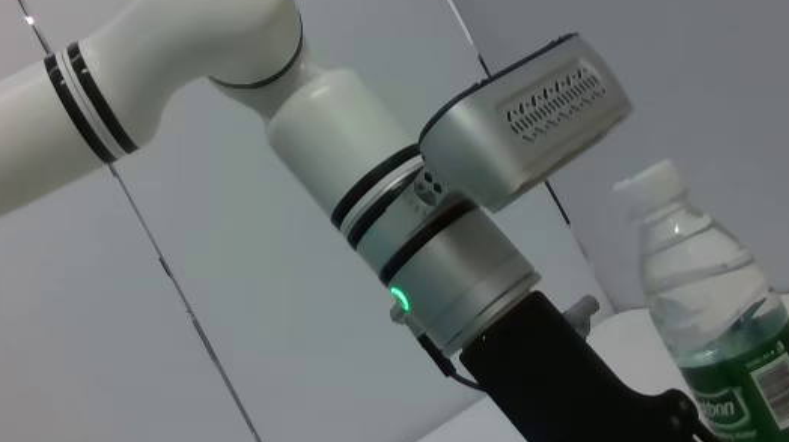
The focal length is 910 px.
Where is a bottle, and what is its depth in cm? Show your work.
Pixel: (726, 329)
Edge pixels: (676, 363), (784, 307)
Apparent span = √((784 - 676)² + (363 - 307)²) = 122 px
Real span ≈ 5.7 cm
Distance = focal length × real span / apparent span = 910 × 5.7 / 122 = 42.5 cm
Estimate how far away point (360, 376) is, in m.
0.902
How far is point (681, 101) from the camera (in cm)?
76.2
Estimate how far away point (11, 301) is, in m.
0.826
